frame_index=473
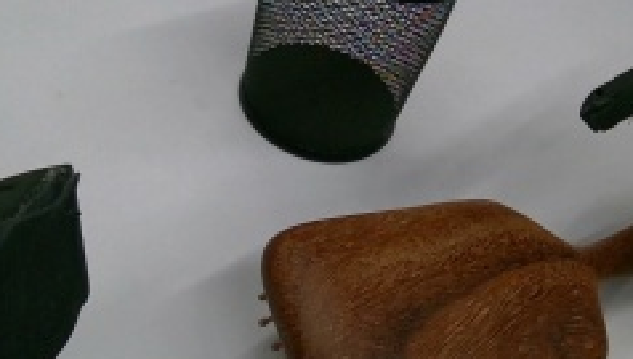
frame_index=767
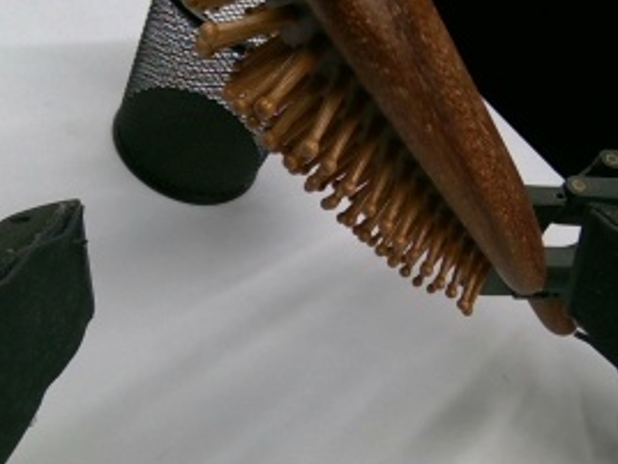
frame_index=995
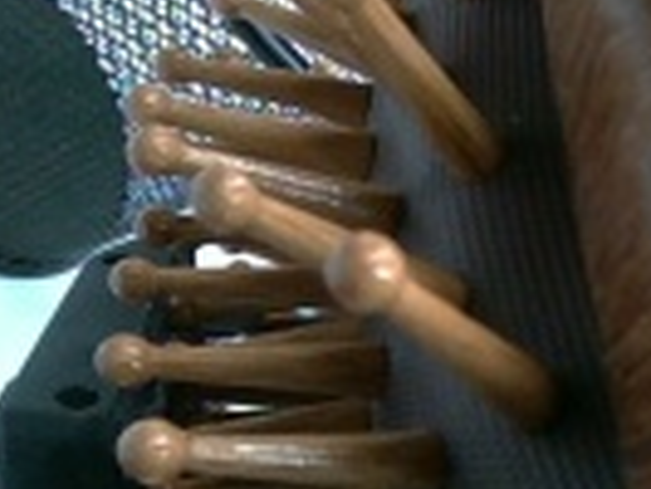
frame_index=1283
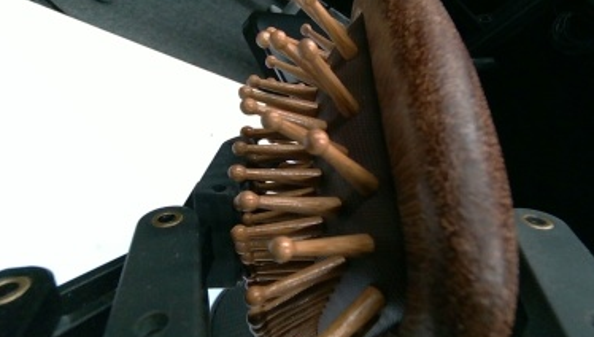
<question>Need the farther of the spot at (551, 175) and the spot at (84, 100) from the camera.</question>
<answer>spot at (551, 175)</answer>
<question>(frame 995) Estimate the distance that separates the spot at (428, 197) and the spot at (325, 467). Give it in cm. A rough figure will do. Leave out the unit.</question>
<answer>2</answer>
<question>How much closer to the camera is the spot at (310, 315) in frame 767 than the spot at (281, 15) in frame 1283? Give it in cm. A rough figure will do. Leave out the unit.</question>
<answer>67</answer>
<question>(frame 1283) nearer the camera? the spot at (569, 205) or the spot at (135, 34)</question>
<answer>spot at (569, 205)</answer>
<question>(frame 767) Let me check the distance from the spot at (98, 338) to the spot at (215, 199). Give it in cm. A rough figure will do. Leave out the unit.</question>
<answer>10</answer>
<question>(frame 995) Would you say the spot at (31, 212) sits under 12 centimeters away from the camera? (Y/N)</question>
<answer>N</answer>
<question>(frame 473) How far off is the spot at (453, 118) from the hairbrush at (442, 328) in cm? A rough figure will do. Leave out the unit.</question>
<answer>17</answer>
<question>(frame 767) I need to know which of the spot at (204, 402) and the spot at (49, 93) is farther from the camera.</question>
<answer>spot at (49, 93)</answer>
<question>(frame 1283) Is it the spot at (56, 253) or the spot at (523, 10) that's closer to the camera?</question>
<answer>spot at (56, 253)</answer>
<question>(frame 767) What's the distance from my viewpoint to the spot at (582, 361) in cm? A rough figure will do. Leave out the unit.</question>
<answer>35</answer>
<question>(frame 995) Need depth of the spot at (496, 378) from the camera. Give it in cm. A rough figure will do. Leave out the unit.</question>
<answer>7</answer>
